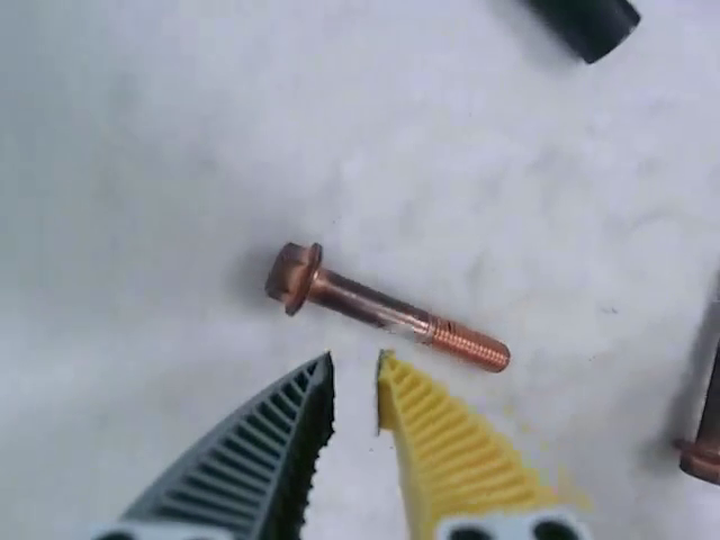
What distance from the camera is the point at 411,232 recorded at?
5.76 inches

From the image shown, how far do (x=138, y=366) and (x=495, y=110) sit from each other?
0.122 meters

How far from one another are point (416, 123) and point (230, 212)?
5.8cm

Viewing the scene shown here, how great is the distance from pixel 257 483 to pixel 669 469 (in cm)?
15.1

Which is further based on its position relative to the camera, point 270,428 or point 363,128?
point 363,128

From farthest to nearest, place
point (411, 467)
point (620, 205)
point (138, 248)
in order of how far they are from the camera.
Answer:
point (620, 205) > point (138, 248) > point (411, 467)

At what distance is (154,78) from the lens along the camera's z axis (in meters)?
0.131

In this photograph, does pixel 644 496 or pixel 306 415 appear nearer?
pixel 306 415

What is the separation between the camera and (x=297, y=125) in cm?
13.9

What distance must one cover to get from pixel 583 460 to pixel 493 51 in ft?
0.422

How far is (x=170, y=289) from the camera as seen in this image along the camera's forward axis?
0.445 ft

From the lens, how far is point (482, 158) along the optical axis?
0.148 metres

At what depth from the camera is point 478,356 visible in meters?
0.145

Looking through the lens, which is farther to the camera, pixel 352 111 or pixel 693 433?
pixel 693 433

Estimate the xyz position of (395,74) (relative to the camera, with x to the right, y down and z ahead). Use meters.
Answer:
(0.009, -0.055, 0.142)

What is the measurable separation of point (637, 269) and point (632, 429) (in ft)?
0.170

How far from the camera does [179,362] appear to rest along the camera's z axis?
137 mm

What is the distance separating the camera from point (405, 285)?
147 millimetres

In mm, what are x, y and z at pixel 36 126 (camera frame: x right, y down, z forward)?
(-81, -36, 126)

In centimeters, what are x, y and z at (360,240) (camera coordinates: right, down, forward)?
(0.0, -0.9, 14.4)

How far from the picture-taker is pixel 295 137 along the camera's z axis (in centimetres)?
13.9

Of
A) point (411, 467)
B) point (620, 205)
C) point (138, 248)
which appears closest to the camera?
point (411, 467)

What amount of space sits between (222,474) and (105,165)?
87 mm
